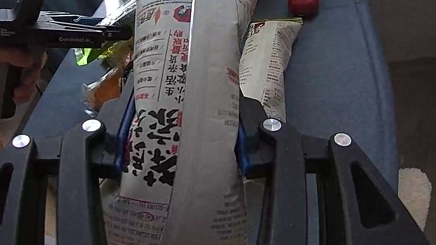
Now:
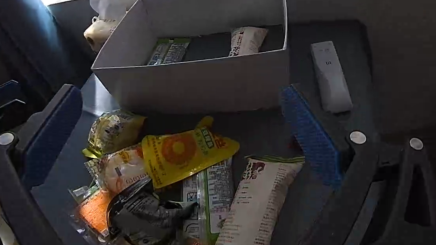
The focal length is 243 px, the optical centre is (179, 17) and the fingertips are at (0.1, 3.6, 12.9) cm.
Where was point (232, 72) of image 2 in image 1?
out of view
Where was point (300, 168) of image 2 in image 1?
[300, 27]
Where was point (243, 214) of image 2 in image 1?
[251, 59]
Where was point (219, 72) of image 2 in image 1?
out of view
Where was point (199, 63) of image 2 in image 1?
out of view
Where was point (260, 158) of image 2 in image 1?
[260, 21]
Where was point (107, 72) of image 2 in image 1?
out of view
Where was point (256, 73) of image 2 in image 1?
out of view
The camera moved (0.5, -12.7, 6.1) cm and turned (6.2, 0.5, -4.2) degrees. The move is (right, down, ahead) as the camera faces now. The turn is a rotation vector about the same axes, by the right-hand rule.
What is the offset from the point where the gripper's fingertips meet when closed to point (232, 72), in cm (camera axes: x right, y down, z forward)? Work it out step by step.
In image 1: out of view, so can't triangulate
Estimated depth ≈ 29.5 cm
Right of the camera ≈ 6.7 cm
Down from the camera ≈ 7.0 cm
Offset = (right, down, depth) - fingertips = (6.7, 7.0, 29.5) - (0.1, 3.6, 12.9) = (6.6, 3.4, 16.6) cm
If I closed now, would that point be between the fingertips? no
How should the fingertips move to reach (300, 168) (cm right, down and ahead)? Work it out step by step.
In image 1: (300, 27)
Lens distortion: too large to triangulate
Estimated depth ≈ 22.6 cm
Right of the camera ≈ 14.9 cm
Down from the camera ≈ 18.4 cm
Offset = (right, down, depth) - fingertips = (14.9, 18.4, 22.6) - (0.1, 3.6, 12.9) = (14.8, 14.8, 9.7) cm
If I closed now, would that point be between the fingertips? no
